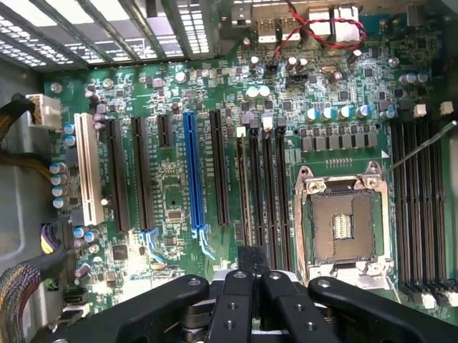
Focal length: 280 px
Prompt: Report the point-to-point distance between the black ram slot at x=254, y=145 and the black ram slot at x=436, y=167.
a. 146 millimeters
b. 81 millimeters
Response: a

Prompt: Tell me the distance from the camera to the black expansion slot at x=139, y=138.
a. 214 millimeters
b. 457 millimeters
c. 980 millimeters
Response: a

